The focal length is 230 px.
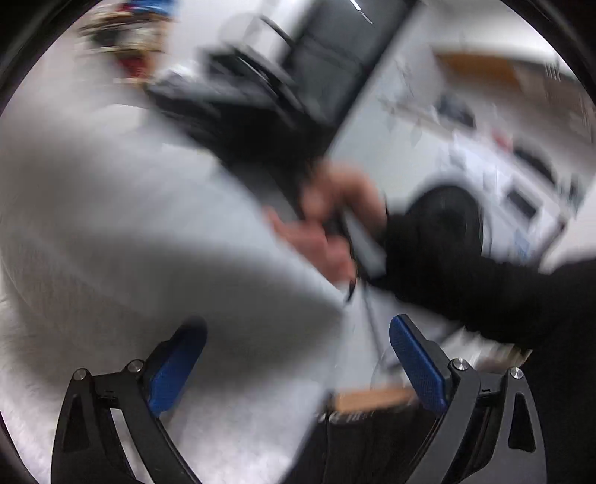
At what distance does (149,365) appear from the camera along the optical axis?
0.218ft

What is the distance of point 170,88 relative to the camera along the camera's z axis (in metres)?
0.070

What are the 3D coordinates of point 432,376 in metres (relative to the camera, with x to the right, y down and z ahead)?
(0.050, 0.046, 0.067)

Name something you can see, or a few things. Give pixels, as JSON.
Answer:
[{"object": "large pale grey garment", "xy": [123, 231]}, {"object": "round dark door", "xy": [465, 212]}]

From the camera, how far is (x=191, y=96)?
73 millimetres

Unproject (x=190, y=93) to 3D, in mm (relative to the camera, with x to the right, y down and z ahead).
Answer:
(-45, -68, 72)

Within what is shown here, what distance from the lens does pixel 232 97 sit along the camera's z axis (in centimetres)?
7.8

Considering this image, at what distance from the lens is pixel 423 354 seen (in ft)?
0.256

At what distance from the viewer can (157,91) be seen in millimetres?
68

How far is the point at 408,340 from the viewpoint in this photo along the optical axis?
0.091 meters

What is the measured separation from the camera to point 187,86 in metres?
0.072
